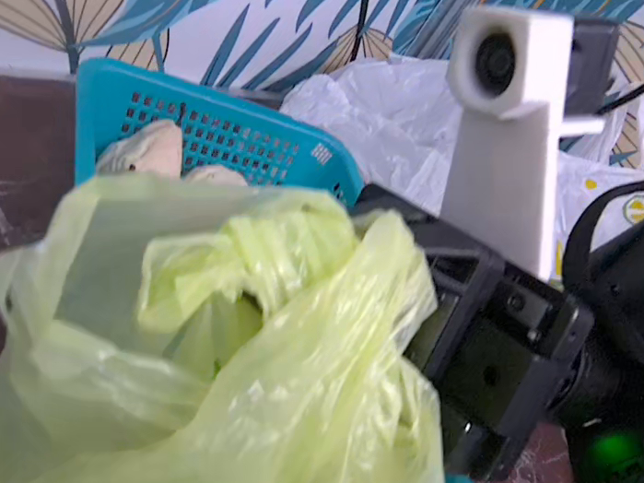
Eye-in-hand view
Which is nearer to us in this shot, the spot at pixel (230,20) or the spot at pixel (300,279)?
spot at pixel (300,279)

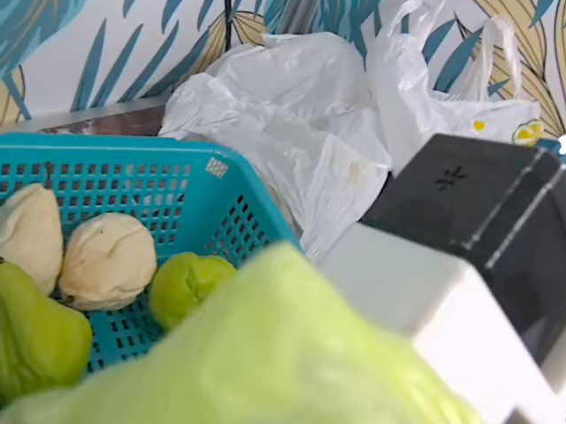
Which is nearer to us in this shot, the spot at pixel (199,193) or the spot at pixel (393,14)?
spot at pixel (199,193)

